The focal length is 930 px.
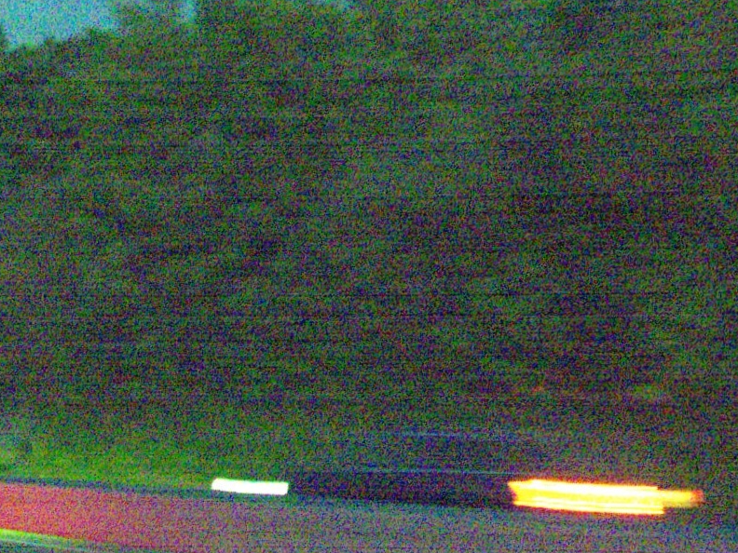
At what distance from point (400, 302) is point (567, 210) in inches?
157

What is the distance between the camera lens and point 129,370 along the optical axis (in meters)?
27.7

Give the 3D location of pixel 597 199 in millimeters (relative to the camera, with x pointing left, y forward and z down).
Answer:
(-4801, 22088, -1557)

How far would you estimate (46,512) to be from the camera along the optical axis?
14655mm

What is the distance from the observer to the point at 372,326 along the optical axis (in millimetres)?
22801

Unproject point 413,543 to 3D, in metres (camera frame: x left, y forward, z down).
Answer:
(-0.46, 9.72, 2.68)

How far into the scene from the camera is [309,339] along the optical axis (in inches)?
905

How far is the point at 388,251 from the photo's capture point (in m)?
20.7

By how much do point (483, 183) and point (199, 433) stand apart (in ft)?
30.8

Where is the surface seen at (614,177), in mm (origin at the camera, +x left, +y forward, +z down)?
(-4429, 19128, -1734)

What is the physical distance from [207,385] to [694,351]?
39.0 ft

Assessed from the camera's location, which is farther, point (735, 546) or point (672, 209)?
point (672, 209)

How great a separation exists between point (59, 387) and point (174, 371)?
5.28 meters

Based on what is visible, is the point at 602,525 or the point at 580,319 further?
the point at 580,319

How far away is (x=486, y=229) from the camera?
23.1 m

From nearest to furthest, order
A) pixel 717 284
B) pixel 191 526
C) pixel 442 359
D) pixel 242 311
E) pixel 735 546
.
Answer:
pixel 735 546 → pixel 191 526 → pixel 717 284 → pixel 442 359 → pixel 242 311

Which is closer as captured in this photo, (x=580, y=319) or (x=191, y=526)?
(x=191, y=526)

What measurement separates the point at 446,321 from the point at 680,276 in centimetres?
488

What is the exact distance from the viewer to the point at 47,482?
77.4 ft

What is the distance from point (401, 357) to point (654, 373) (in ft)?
17.4

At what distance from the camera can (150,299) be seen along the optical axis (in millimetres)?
24615

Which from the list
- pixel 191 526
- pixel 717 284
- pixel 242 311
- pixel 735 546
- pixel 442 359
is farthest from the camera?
pixel 242 311

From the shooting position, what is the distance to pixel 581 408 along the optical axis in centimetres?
2053
